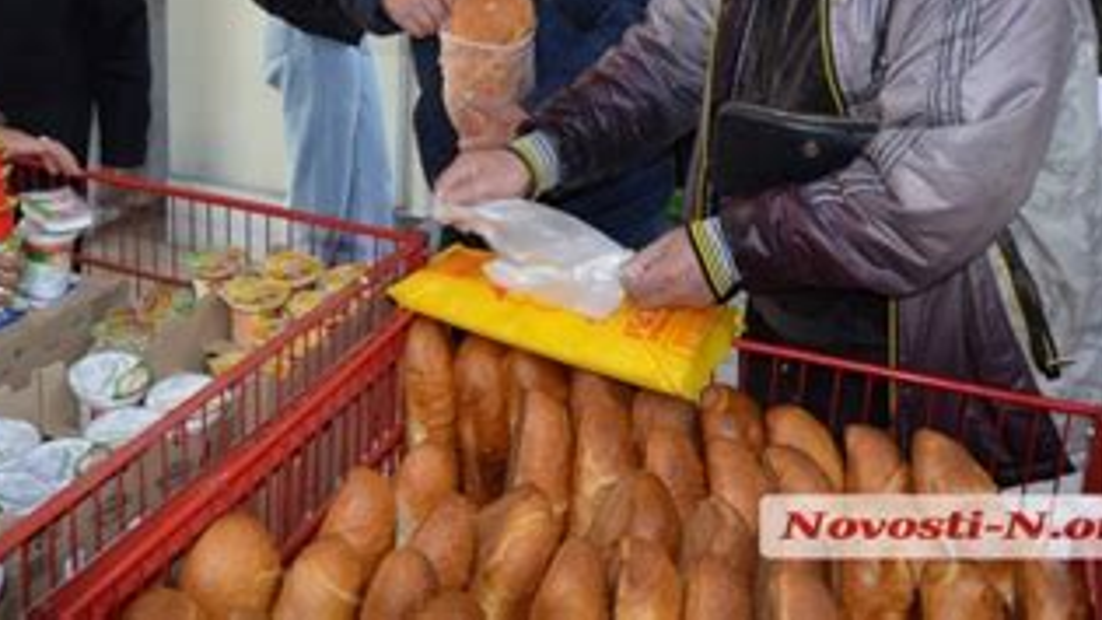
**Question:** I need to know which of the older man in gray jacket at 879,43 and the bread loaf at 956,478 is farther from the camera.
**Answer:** the older man in gray jacket

